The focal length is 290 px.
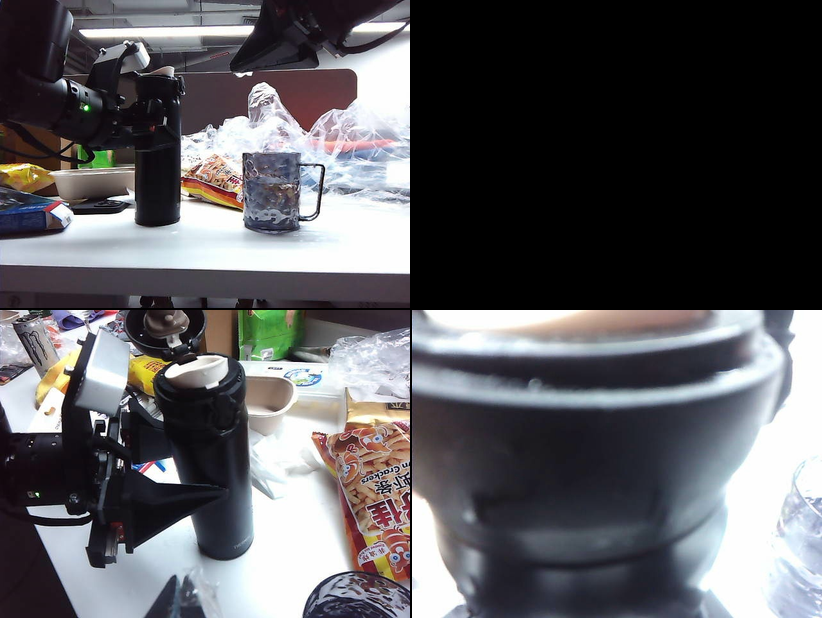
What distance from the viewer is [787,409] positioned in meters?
0.433

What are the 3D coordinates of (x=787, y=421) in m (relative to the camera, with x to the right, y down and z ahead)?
(0.237, -0.062, 0.420)

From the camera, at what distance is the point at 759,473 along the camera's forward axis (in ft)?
1.093

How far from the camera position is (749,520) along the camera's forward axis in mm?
276

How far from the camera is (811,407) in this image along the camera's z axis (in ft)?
1.416

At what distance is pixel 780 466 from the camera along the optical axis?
0.344 meters

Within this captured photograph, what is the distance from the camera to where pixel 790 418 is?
0.426 m

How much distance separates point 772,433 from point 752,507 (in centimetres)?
15.5

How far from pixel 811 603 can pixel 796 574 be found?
0.077 ft

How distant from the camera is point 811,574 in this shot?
0.162 meters

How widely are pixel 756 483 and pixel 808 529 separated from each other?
17.1 centimetres

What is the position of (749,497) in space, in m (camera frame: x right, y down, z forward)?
(0.132, 0.034, 0.302)

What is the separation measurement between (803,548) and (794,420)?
32.1 cm

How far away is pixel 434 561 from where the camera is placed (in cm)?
22.4

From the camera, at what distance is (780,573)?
0.182m

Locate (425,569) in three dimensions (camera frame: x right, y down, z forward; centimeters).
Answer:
(-14.8, 7.8, 21.8)

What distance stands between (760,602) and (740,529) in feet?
0.239
